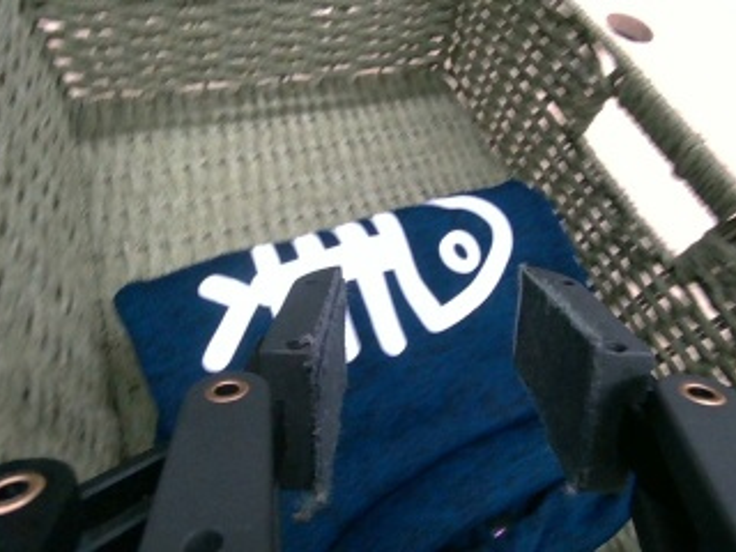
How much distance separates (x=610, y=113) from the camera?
0.39 meters

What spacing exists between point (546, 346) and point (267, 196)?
235 millimetres

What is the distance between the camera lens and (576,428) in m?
0.08

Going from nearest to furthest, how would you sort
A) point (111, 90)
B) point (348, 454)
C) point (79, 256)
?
point (348, 454), point (79, 256), point (111, 90)

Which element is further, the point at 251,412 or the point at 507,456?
the point at 507,456

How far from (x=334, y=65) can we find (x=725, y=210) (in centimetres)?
26.0

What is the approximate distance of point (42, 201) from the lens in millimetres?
201

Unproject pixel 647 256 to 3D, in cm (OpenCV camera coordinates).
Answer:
(13.5, -0.9, 23.5)

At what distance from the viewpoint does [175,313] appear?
0.20m

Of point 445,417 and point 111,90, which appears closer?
point 445,417

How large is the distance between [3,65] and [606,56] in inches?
10.14

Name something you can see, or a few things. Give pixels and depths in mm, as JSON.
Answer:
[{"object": "cloth", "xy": [442, 426], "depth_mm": 192}]

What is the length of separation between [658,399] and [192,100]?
332 millimetres

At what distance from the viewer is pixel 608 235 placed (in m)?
0.26

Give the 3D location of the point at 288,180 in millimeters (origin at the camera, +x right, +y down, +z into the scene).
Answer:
(-48, -58, 305)

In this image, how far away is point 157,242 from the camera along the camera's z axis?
0.27m

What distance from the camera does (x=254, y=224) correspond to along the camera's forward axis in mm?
285

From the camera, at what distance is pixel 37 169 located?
206mm
